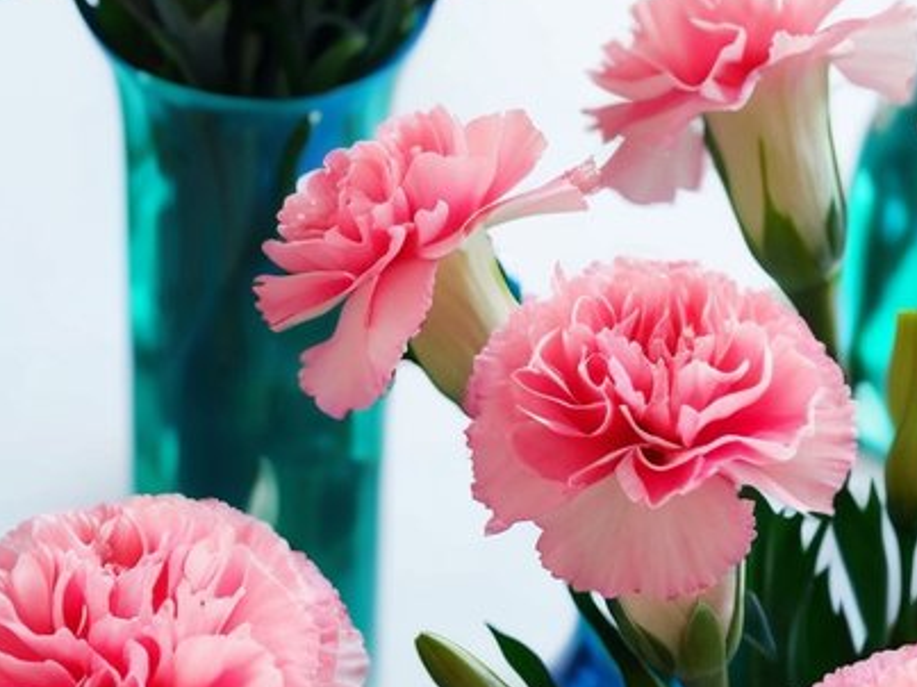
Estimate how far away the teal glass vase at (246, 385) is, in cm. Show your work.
Opposite edges: (358, 80), (372, 646)
Actual size ≈ 15.5 cm
Size in pixels = √((372 - 358)² + (646 - 80)²) = 566 px
Focal length ≈ 3250 px
Depth = focal length · actual size / size in pixels = 3250 · 15.5 / 566 = 89.0 cm
